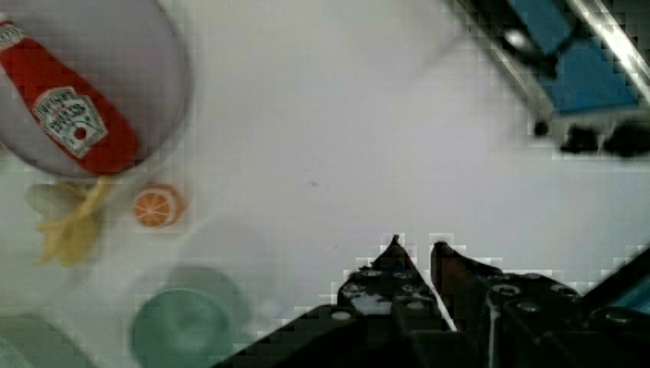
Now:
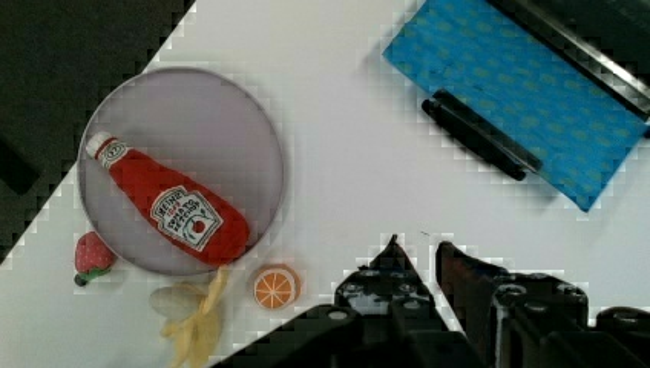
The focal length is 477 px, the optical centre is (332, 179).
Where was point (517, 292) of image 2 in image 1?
on the gripper
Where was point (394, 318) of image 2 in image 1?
on the gripper
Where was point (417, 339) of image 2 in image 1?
on the gripper
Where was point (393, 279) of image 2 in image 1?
on the gripper
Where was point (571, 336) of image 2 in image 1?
on the gripper
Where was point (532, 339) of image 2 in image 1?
on the gripper
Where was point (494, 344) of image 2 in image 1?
on the gripper
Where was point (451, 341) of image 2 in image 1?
on the gripper
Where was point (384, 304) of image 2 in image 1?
on the gripper
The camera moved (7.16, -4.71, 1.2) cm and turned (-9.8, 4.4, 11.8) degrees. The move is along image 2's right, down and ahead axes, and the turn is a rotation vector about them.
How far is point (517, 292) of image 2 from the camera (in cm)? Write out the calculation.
In image 1: it moves with the camera, so can't triangulate
Depth by eye ≈ 12.8 cm
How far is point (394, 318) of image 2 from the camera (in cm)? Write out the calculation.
In image 1: it moves with the camera, so can't triangulate
Depth by eye ≈ 10.7 cm
